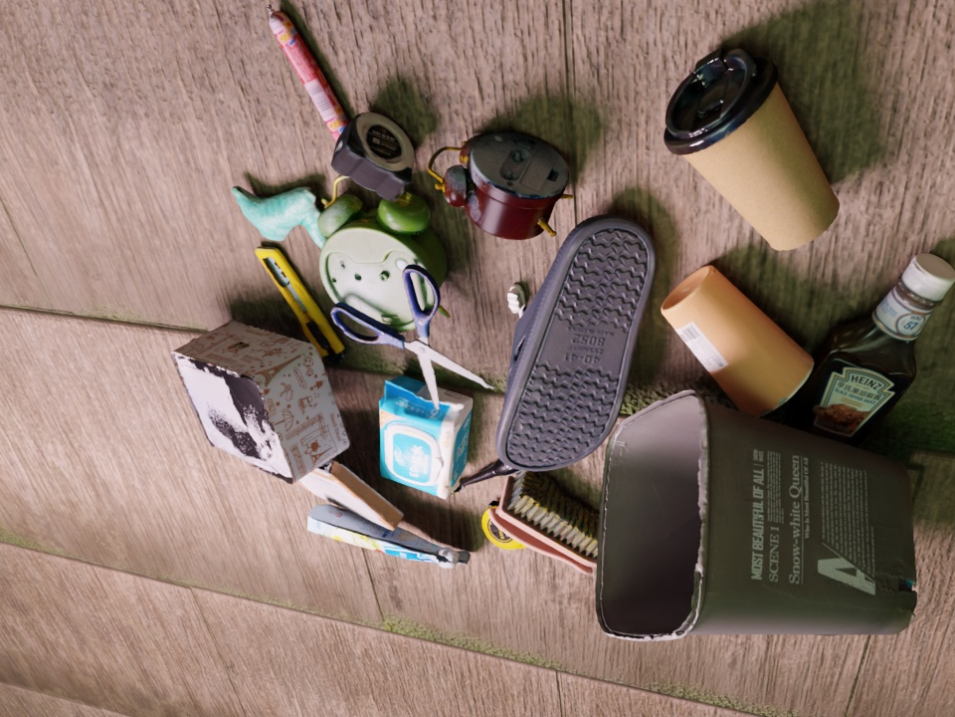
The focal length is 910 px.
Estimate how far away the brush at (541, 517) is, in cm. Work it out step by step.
Edges: (484, 512), (597, 553)
Actual size parallel to the image plane ≈ 13.4 cm
Apparent size = √((597 − 484)² + (553 − 512)²) = 120 px
Distance from the camera = focal length × actual size ÷ apparent size = 910 × 13.4 ÷ 120 = 101.6 cm
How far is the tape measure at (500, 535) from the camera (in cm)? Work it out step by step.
Edges: (489, 502), (517, 550)
Actual size parallel to the image plane ≈ 6.4 cm
Apparent size = √((517 − 489)² + (550 − 502)²) = 56 px
Distance from the camera = focal length × actual size ÷ apparent size = 910 × 6.4 ÷ 56 = 104.0 cm
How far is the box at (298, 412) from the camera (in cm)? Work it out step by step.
Edges: (173, 352), (401, 521)
Actual size parallel to the image plane ≈ 31.1 cm
Apparent size = √((401 − 173)² + (521 − 352)²) = 284 px
Distance from the camera = focal length × actual size ÷ apparent size = 910 × 31.1 ÷ 284 = 99.7 cm
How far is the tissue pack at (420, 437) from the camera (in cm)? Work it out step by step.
Edges: (424, 381), (424, 492)
Actual size parallel to the image plane ≈ 12.1 cm
Apparent size = 492 − 381 = 111 px
Distance from the camera = focal length × actual size ÷ apparent size = 910 × 12.1 ÷ 111 = 99.2 cm
